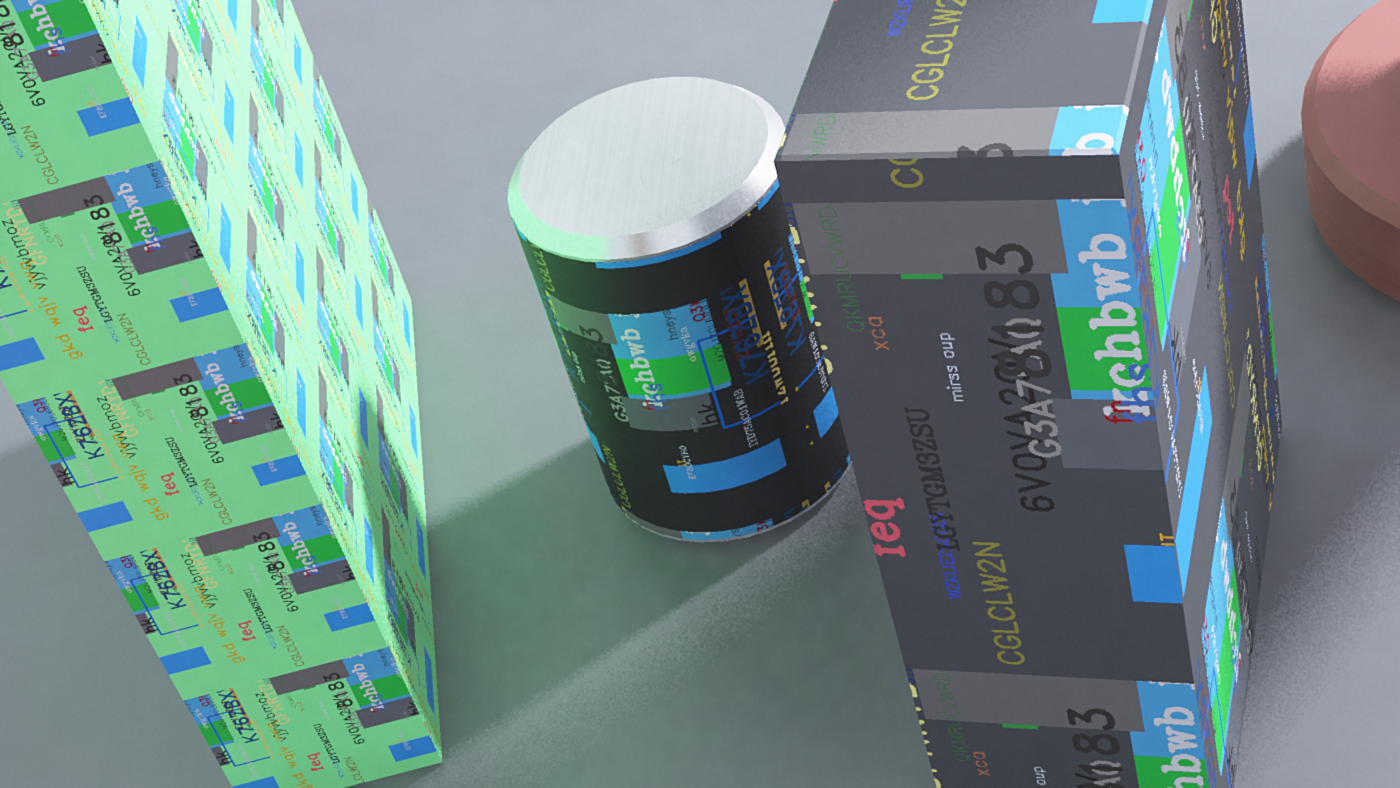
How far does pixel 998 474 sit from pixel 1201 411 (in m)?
0.059

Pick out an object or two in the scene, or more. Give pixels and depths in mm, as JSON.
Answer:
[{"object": "can", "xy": [682, 306], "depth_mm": 606}]

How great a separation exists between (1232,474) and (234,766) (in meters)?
0.262

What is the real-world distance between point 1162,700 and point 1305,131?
9.42 inches

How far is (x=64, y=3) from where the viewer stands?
0.474 metres

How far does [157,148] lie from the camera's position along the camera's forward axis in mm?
502

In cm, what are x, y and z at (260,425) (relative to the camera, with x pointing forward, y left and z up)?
(54.9, 10.0, -0.7)

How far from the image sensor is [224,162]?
1.841ft

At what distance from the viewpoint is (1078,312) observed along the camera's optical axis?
0.441m

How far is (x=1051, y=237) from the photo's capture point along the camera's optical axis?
0.431 metres

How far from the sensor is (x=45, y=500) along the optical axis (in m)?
0.748

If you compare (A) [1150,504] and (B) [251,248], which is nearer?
(A) [1150,504]

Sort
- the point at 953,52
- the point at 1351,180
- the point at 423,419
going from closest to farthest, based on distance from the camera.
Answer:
the point at 953,52 < the point at 1351,180 < the point at 423,419

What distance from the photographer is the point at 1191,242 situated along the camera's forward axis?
1.619 ft

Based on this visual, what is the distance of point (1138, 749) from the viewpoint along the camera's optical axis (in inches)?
20.67

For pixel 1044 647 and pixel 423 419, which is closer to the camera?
pixel 1044 647

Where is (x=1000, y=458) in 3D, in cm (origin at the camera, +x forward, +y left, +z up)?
(47.3, -5.9, -1.3)
